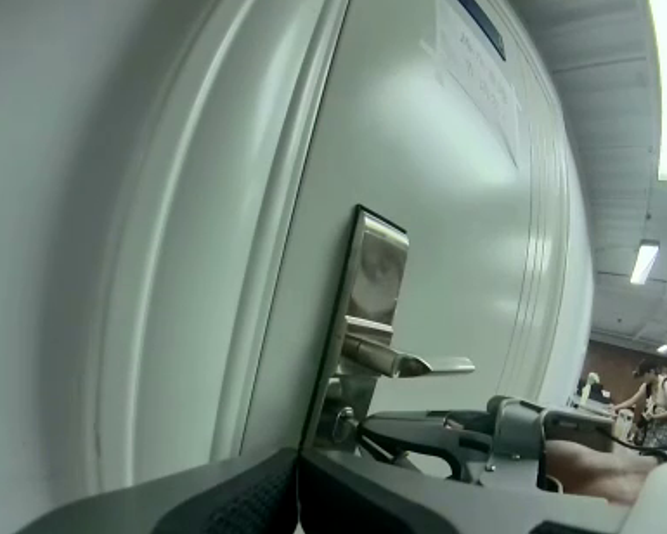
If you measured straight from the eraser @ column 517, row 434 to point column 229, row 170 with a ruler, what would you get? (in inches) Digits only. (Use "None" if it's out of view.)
None
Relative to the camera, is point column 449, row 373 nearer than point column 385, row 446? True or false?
false
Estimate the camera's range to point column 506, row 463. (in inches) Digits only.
5.1
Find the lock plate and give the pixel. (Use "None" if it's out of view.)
column 369, row 318
